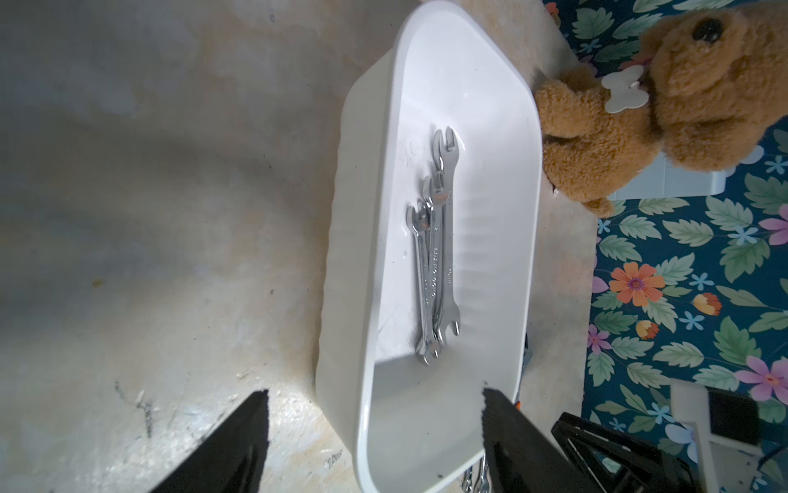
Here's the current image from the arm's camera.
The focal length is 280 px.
Input: Is the gripper going to be short of the wrench at pixel (x=428, y=348) even after moving 20 centimetres in the direction it points?
Output: no
Input: To grab the wrench at pixel (x=428, y=348), do I steer left or right?
Output: right
